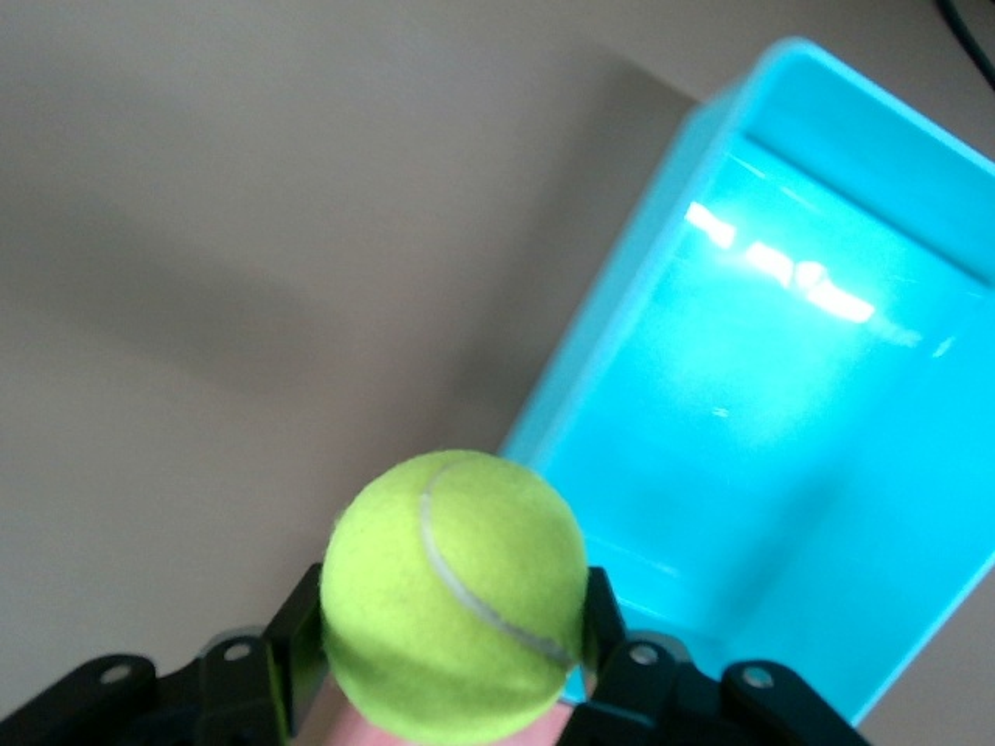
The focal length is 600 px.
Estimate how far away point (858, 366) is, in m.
0.354
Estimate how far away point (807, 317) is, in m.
0.344
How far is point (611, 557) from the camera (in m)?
0.385
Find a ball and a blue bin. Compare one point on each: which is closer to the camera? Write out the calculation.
Ball: at (454, 574), depth ≈ 11.0 cm
Blue bin: at (757, 415), depth ≈ 36.2 cm
Comparison: 11.0 < 36.2
Closer to the camera: ball
